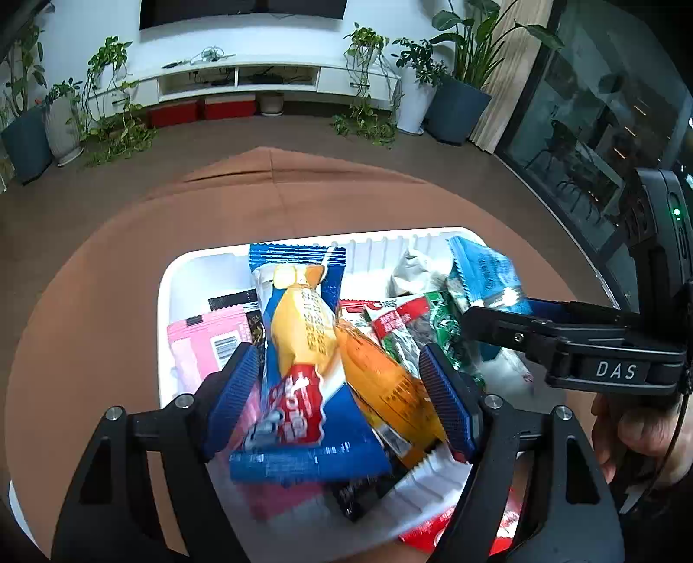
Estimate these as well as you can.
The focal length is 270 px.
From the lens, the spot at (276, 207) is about twenty-four centimetres away.
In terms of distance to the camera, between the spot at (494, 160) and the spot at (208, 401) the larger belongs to the spot at (494, 160).
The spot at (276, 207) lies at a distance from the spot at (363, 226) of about eight centimetres.
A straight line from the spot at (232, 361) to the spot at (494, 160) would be two hundred sixty-four centimetres long.
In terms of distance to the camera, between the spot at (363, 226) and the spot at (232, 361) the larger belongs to the spot at (363, 226).
